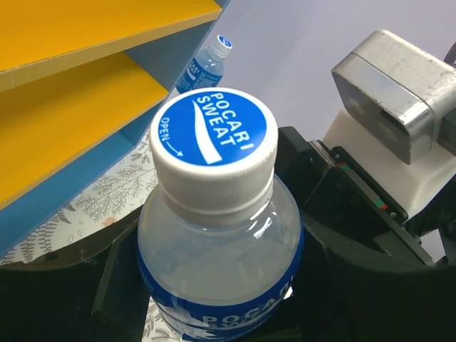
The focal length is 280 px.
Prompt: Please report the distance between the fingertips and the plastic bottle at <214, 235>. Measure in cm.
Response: 7.3 cm

